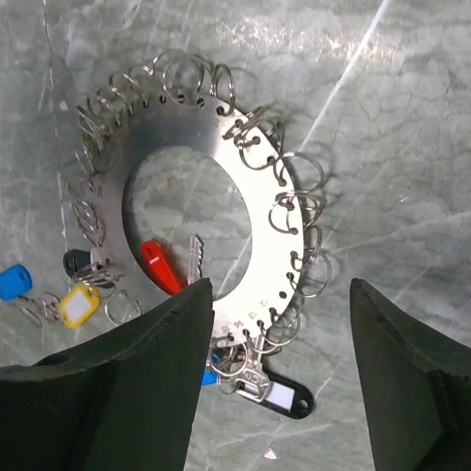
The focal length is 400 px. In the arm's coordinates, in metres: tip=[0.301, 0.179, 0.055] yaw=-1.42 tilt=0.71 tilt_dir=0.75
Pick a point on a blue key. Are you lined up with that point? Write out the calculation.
Blue key: pixel (12, 281)
Going straight down, the gripper lands at: (323, 253)
Gap right in the image ≈ -0.256 m
Gap up in the image ≈ -0.060 m
Image right, in the arm's axes = (cos(yaw), sin(yaw)) = (cos(-1.42), sin(-1.42)) = (0.150, -0.989)
Image up, in the arm's axes = (-sin(yaw), cos(yaw)) = (0.989, 0.150)
Move = gap right × image right + gap up × image up = -0.256 × (0.150, -0.989) + (-0.060) × (0.989, 0.150) = (-0.098, 0.244) m
Goal = tip + move = (0.301, 0.179) + (-0.098, 0.244) = (0.203, 0.423) m
Length of the move = √((-0.098)² + 0.244²) = 0.263 m
Lined up (within 0.02 m)? 0.263 ≥ 0.02, so no
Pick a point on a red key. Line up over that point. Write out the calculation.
Red key: pixel (160, 266)
Going straight down, the gripper lands at: (323, 253)
Gap right in the image ≈ -0.099 m
Gap up in the image ≈ -0.022 m
Image right, in the arm's axes = (cos(yaw), sin(yaw)) = (cos(-1.42), sin(-1.42)) = (0.150, -0.989)
Image up, in the arm's axes = (-sin(yaw), cos(yaw)) = (0.989, 0.150)
Move = gap right × image right + gap up × image up = -0.099 × (0.150, -0.989) + (-0.022) × (0.989, 0.150) = (-0.037, 0.095) m
Goal = tip + move = (0.301, 0.179) + (-0.037, 0.095) = (0.264, 0.274) m
Length of the move = √((-0.037)² + 0.095²) = 0.102 m
Lined up before moving (within 0.02 m)? 0.102 ≥ 0.02, so no
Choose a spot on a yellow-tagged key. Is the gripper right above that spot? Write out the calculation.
Yellow-tagged key: pixel (81, 301)
Going straight down, the gripper lands at: (323, 253)
Gap right in the image ≈ -0.178 m
Gap up in the image ≈ -0.062 m
Image right, in the arm's axes = (cos(yaw), sin(yaw)) = (cos(-1.42), sin(-1.42)) = (0.150, -0.989)
Image up, in the arm's axes = (-sin(yaw), cos(yaw)) = (0.989, 0.150)
Move = gap right × image right + gap up × image up = -0.178 × (0.150, -0.989) + (-0.062) × (0.989, 0.150) = (-0.088, 0.167) m
Goal = tip + move = (0.301, 0.179) + (-0.088, 0.167) = (0.213, 0.346) m
Length of the move = √((-0.088)² + 0.167²) = 0.189 m
Lined up (within 0.02 m)? 0.189 ≥ 0.02, so no
